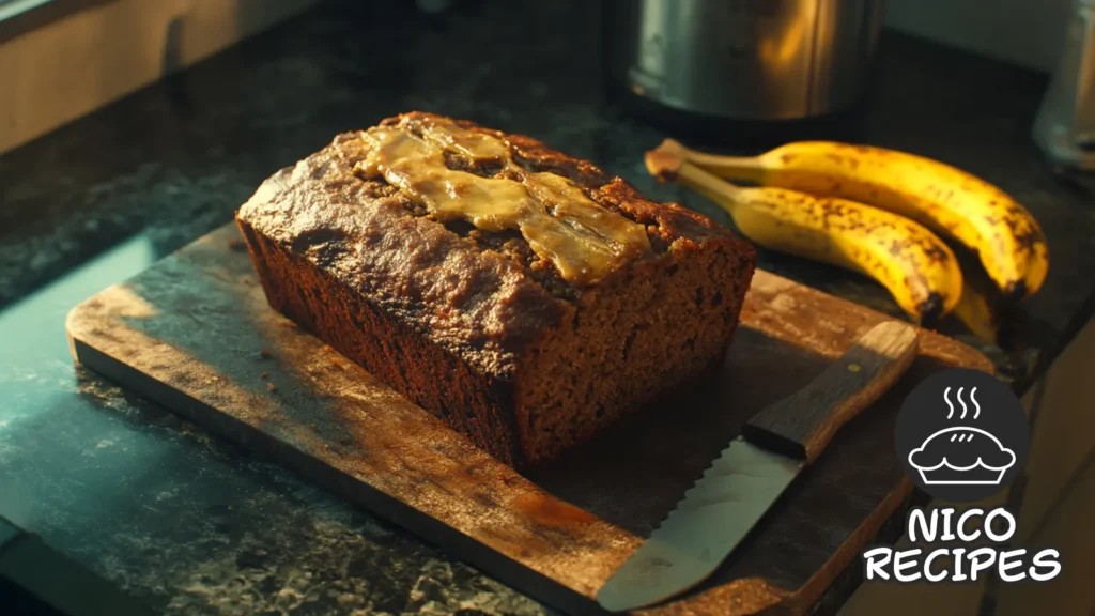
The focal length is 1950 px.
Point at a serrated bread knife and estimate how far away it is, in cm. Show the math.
Location: (757, 471)
Edges: (610, 611), (910, 325)
Span in the image = √((910 - 610)² + (611 - 325)²) = 414 px
Physical span ≈ 15.3 cm
Depth = focal length × physical span / span in the image = 1950 × 15.3 / 414 = 72.1 cm
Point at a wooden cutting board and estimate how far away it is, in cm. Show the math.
Location: (474, 494)
Edges: (74, 350), (901, 501)
Span in the image = √((901 - 74)² + (501 - 350)²) = 841 px
Physical span ≈ 32.4 cm
Depth = focal length × physical span / span in the image = 1950 × 32.4 / 841 = 75.1 cm
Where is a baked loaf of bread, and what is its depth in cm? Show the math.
Location: (495, 279)
Edges: (236, 214), (727, 341)
Span in the image = √((727 - 236)² + (341 - 214)²) = 507 px
Physical span ≈ 19.7 cm
Depth = focal length × physical span / span in the image = 1950 × 19.7 / 507 = 75.8 cm
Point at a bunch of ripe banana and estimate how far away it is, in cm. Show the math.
Location: (873, 231)
Edges: (646, 156), (1047, 264)
Span in the image = √((1047 - 646)² + (264 - 156)²) = 415 px
Physical span ≈ 18.3 cm
Depth = focal length × physical span / span in the image = 1950 × 18.3 / 415 = 86.0 cm
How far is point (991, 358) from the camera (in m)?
0.808
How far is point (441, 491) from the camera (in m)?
0.721
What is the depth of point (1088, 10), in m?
0.891
